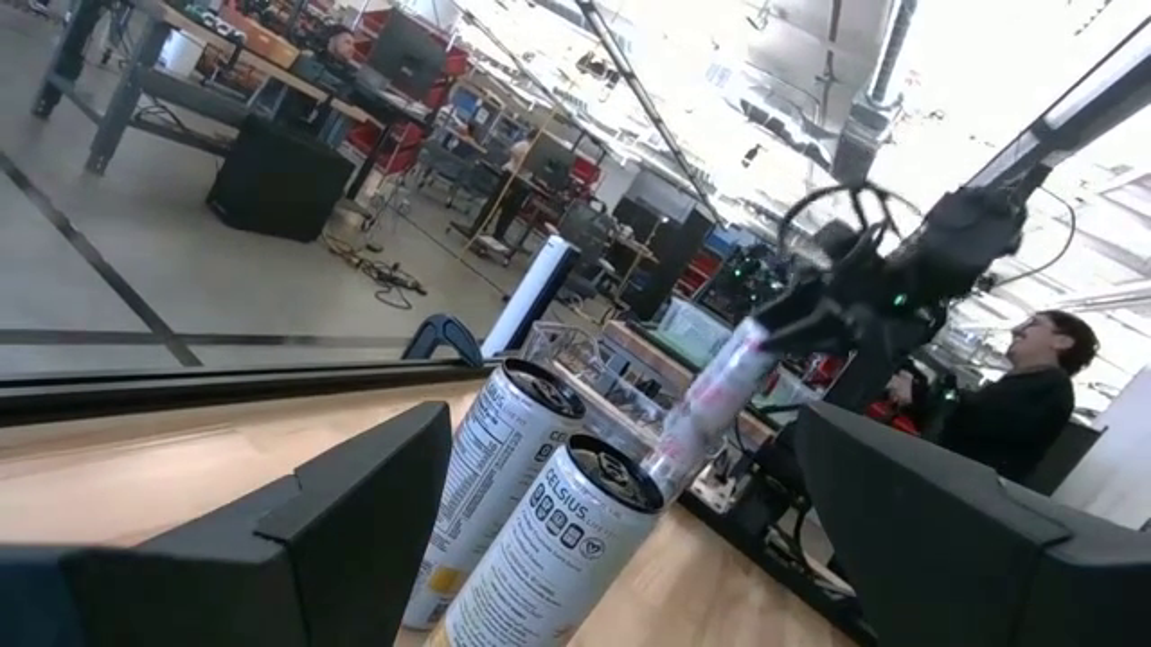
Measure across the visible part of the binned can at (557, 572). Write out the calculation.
Real size ~ 5.5 cm
Edge pixels: (501, 531), (596, 602)
Apparent size = sqrt((596 - 501)**2 + (602 - 531)**2) = 119 px
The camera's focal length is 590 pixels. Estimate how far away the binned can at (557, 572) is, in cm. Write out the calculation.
Depth = focal length * real size / apparent size = 590 * 5.5 / 119 = 27.3 cm
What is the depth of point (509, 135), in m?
4.796
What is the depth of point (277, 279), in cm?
313.0
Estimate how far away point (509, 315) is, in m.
3.156
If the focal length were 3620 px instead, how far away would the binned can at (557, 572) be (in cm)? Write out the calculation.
Depth = focal length * real size / apparent size = 3620 * 5.5 / 119 = 167.3 cm
